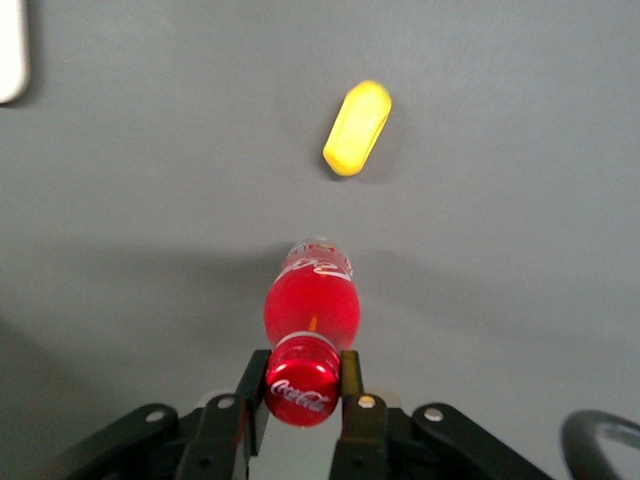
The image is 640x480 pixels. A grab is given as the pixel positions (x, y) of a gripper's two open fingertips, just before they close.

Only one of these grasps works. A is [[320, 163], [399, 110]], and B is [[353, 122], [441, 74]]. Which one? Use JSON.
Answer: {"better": "A", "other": "finger_hits_object"}

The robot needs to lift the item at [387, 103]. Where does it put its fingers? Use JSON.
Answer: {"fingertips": [[325, 116], [384, 146]]}

